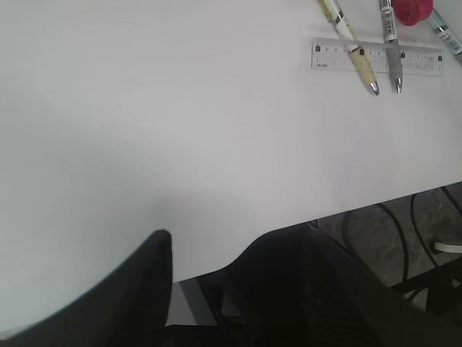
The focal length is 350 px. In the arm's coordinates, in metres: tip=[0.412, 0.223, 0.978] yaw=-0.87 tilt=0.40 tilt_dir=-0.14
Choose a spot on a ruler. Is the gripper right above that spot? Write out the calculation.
Ruler: at (411, 60)
Spot straight below the gripper: (165, 172)
Offset right in the image: about 0.268 m
Offset up in the image: about 0.114 m
Image right, in the arm's axes = (cos(yaw), sin(yaw)) = (cos(-0.87), sin(-0.87)) = (0.645, -0.764)
Image up, in the arm's axes = (-sin(yaw), cos(yaw)) = (0.764, 0.645)
Move = offset right * image right + offset up * image up = 0.268 * (0.645, -0.764) + 0.114 * (0.764, 0.645) = (0.260, -0.131) m
New position = tip + move = (0.412, 0.223) + (0.260, -0.131) = (0.672, 0.092) m
Length of the move = sqrt(0.260^2 + (-0.131)^2) = 0.291 m
Lined up (within 0.02 m)? 0.291 >= 0.02, so no
